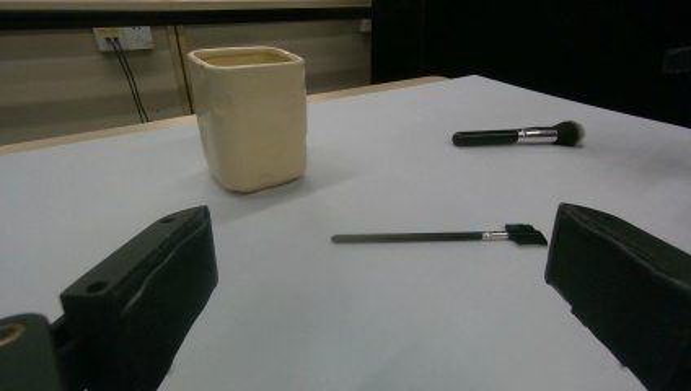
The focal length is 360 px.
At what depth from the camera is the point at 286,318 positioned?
0.666 ft

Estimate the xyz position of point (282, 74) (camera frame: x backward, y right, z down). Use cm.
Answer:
(-27.4, -4.9, -9.4)

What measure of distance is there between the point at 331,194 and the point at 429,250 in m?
0.10

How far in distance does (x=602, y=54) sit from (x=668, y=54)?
716mm

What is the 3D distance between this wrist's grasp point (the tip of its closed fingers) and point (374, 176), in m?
0.24

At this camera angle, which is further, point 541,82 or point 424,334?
point 541,82

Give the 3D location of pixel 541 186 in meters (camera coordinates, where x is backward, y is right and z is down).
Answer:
(-0.345, 0.192, -0.009)

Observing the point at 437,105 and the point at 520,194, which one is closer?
the point at 520,194

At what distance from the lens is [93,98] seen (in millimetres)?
1232

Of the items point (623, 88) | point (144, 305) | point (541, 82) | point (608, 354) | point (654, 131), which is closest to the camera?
point (144, 305)

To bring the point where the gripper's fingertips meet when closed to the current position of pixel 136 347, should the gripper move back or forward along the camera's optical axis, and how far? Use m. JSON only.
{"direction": "back", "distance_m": 0.053}

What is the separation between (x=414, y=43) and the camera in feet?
4.97

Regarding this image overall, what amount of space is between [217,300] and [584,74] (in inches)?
45.85

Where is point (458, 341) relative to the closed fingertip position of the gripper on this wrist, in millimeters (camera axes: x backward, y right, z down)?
(-80, 52, 73)

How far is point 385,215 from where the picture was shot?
294mm

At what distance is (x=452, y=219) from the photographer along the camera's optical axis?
11.50 inches

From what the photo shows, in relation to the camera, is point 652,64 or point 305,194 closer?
point 305,194

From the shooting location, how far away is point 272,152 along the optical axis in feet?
0.99

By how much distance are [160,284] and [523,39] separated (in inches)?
52.43

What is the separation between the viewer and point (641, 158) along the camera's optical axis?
405mm

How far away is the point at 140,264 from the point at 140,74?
1.50m

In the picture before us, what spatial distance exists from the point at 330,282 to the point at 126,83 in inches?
54.73

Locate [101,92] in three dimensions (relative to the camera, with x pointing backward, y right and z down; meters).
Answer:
(-1.238, -0.863, -0.366)

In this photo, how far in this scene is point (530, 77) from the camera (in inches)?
45.06

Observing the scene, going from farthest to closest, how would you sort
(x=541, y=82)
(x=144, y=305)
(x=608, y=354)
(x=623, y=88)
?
1. (x=541, y=82)
2. (x=623, y=88)
3. (x=608, y=354)
4. (x=144, y=305)

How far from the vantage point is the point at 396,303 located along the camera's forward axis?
0.21 meters

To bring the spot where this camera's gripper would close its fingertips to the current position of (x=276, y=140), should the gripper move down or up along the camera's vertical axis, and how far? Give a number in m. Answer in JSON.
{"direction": "up", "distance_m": 0.053}
